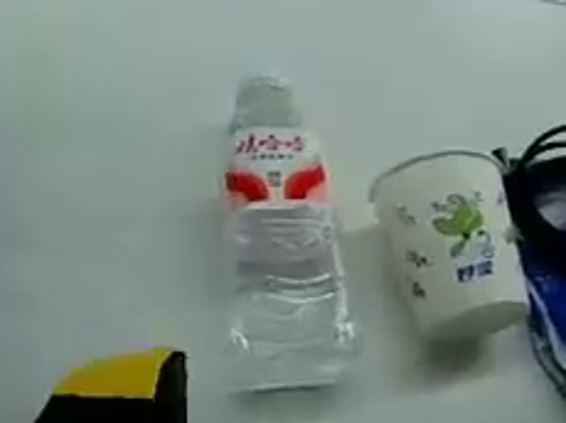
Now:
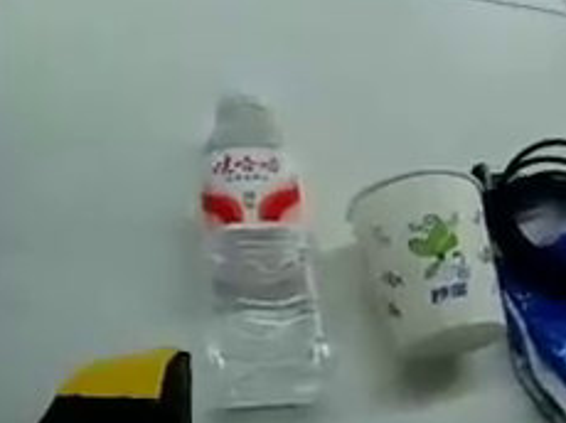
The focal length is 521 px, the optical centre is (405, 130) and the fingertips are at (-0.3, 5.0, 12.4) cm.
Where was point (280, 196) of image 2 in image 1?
[305, 175]
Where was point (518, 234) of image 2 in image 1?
[538, 217]
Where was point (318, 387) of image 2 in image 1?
[343, 367]
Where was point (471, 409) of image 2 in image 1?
[492, 390]
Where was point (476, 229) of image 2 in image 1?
[499, 210]
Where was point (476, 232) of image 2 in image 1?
[499, 213]
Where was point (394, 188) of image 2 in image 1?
[417, 168]
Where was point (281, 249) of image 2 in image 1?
[306, 228]
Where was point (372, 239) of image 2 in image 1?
[396, 220]
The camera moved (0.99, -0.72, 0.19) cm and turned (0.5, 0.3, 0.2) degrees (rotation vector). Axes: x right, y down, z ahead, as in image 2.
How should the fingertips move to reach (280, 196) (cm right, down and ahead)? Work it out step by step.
In image 1: (305, 175)
Lens distortion: too large to triangulate
Depth ≈ 22.5 cm
Right of the camera = (x - centre x) * depth / focal length = (280 - 405) * 22.5 / 521 = -5.4 cm
Down from the camera = (y - centre y) * depth / focal length = (196 - 130) * 22.5 / 521 = 2.9 cm
From the fingertips = (right, down, depth) - fingertips = (-5.4, 2.9, 22.5) - (-0.3, 5.0, 12.4) = (-5.1, -2.1, 10.1) cm
Between the fingers? no
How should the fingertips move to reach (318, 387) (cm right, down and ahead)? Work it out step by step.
In image 1: (343, 367)
Lens distortion: too large to triangulate
Depth ≈ 21.5 cm
Right of the camera ≈ -4.0 cm
Down from the camera ≈ 11.7 cm
From the fingertips = (right, down, depth) - fingertips = (-4.0, 11.7, 21.5) - (-0.3, 5.0, 12.4) = (-3.7, 6.7, 9.1) cm
Between the fingers? no
